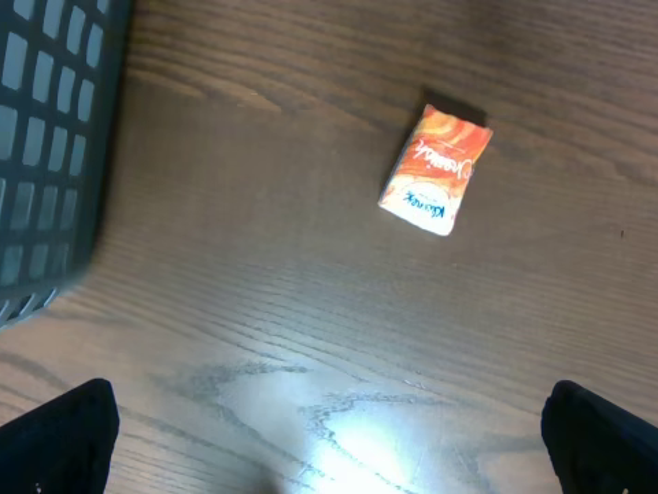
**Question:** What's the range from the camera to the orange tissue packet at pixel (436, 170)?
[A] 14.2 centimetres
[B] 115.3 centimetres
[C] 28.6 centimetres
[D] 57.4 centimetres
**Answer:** C

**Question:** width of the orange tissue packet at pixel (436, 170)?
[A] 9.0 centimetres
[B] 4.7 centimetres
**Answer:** B

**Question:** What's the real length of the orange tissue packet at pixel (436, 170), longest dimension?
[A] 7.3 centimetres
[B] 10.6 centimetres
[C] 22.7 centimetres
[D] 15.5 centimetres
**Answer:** A

